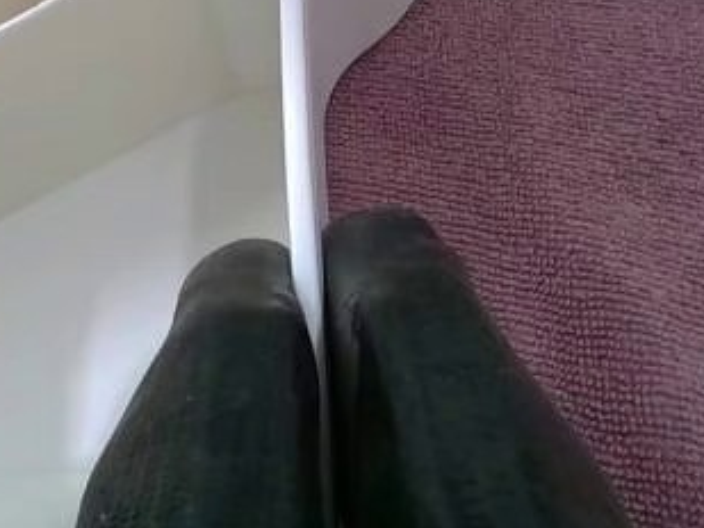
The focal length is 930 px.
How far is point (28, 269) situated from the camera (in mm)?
149

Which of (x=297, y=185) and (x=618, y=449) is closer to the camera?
(x=297, y=185)

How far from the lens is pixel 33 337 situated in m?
0.143

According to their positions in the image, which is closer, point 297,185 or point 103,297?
point 297,185

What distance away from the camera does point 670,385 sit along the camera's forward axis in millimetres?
129

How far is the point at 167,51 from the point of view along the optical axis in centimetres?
14.3

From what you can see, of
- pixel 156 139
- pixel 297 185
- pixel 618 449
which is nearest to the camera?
pixel 297 185

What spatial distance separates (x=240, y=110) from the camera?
157mm

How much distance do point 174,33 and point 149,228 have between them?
0.105 feet

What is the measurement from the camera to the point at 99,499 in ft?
0.203

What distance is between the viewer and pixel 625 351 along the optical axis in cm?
13.2

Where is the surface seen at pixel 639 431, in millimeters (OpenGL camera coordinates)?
(37, -22, -127)

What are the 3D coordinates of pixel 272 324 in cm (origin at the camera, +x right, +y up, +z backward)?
(-0.6, -0.5, -7.2)

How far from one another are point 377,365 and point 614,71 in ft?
0.333

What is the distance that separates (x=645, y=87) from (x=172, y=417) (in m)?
0.113

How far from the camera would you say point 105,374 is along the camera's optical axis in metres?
0.136

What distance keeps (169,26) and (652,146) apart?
77 mm

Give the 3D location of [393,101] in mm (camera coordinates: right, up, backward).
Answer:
(7, 27, -156)

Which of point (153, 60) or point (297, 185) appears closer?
point (297, 185)

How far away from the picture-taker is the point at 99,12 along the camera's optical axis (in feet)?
0.434

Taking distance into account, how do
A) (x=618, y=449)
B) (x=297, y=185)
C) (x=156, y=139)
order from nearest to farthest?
(x=297, y=185)
(x=618, y=449)
(x=156, y=139)

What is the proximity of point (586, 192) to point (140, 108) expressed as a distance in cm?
7.2

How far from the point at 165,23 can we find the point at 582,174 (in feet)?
0.224
